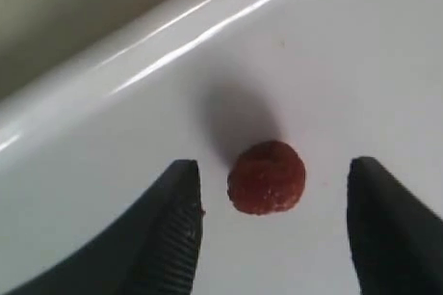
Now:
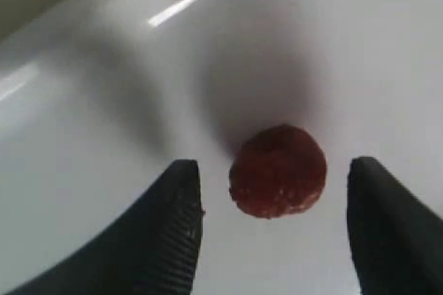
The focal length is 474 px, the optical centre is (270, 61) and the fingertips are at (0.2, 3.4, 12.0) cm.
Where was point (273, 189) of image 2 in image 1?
[262, 190]
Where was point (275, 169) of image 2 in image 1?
[264, 175]
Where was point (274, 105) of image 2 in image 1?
[264, 124]
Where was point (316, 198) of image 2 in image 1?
[297, 198]
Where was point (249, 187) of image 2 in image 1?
[244, 189]
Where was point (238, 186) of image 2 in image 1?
[234, 188]
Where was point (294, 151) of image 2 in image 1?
[279, 160]
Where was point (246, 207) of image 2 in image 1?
[240, 206]
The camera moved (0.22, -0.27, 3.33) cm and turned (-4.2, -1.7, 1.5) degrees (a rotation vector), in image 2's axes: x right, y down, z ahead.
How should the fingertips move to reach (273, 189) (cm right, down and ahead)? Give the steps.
Same point in image 1: (262, 190)
Lens distortion: small
Without the rotation = (262, 190) rotated by (4.2, 1.7, -1.5) degrees = (279, 153)
Shift in y = 153 - 189 = -36 px
Pixels from centre = 153 - 61 = 92 px
Depth = (focal length * move down - pixels from centre * move ahead) / shift = (474 * (-0.27) - 92 * 3.33) / (-36) = (-127.98 - 306.36) / (-36) = -434.34 / (-36) = 12.1 cm
Right of the camera = (x - centre x) * depth / focal length = (273 - 270) * 12.1 / 474 = 0.1 cm
Down from the camera = (y - centre y) * depth / focal length = (189 - 61) * 12.1 / 474 = 3.3 cm
Offset = (right, down, depth) - fingertips = (0.1, 3.3, 12.1) - (0.2, 3.4, 12.0) = (-0.1, -0.1, 0.1) cm
Between the fingers? yes
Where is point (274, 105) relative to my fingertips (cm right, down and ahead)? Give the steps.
Same point in image 1: (264, 124)
Lens distortion: small
Without the rotation = (264, 124) rotated by (4.2, 1.7, -1.5) degrees = (279, 89)
Shift in y = 89 - 105 = -16 px
Pixels from centre = 89 - 61 = 28 px
Depth = (focal length * move down - pixels from centre * move ahead) / shift = (474 * (-0.27) - 28 * 3.33) / (-16) = (-127.98 - 93.24) / (-16) = -221.22 / (-16) = 13.8 cm
Right of the camera = (x - centre x) * depth / focal length = (274 - 270) * 13.8 / 474 = 0.1 cm
Down from the camera = (y - centre y) * depth / focal length = (105 - 61) * 13.8 / 474 = 1.3 cm
Offset = (right, down, depth) - fingertips = (0.1, 1.3, 13.8) - (0.2, 3.4, 12.0) = (-0.1, -2.1, 1.8) cm
Between the fingers? no
